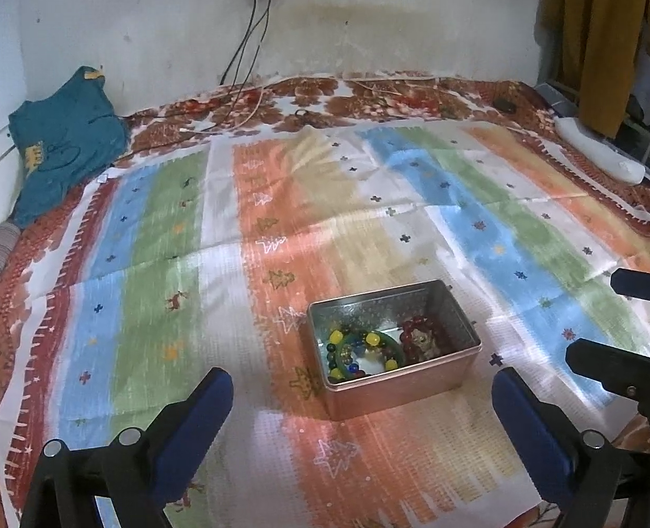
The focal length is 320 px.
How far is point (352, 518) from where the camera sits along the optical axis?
0.186 meters

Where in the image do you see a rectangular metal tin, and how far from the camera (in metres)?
[398, 388], 0.250 metres

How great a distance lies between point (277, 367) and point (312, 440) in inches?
3.35

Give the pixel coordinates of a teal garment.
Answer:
(64, 142)

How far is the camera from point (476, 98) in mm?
984

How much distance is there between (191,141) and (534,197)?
0.840 metres

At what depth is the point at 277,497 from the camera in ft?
0.674

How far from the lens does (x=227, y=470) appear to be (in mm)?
225

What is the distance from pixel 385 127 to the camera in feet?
2.623

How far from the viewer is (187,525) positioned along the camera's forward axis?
0.593 ft

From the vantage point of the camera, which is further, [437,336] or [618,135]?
[618,135]

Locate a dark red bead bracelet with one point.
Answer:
[422,338]

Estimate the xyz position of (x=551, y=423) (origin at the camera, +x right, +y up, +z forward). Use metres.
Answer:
(0.060, -0.043, 0.063)

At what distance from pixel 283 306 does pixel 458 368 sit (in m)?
0.207

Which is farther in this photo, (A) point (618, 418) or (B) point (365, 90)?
(B) point (365, 90)

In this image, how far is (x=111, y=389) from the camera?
279 millimetres

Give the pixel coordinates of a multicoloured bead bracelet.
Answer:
[362, 351]

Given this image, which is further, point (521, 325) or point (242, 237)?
point (242, 237)

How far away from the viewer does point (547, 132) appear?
2.941 ft

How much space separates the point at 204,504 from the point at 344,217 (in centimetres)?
41.2

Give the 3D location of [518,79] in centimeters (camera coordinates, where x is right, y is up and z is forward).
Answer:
(83.2, 85.3, 107.5)

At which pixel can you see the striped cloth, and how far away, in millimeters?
(273, 231), 479 millimeters
